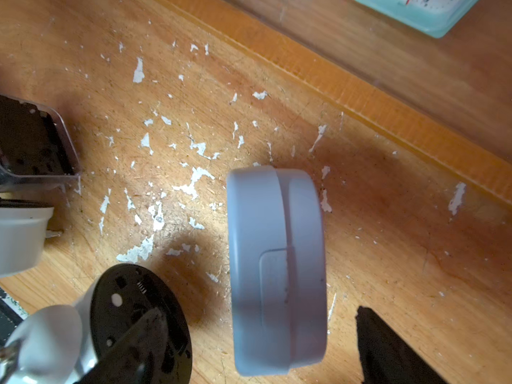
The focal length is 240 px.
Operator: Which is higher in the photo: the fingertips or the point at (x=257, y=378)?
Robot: the fingertips
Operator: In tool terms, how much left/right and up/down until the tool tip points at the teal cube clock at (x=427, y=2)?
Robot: 9 centimeters right; 11 centimeters up
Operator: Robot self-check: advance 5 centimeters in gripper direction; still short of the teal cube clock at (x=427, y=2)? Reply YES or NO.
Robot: YES
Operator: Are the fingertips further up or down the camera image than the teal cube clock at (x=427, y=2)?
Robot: down
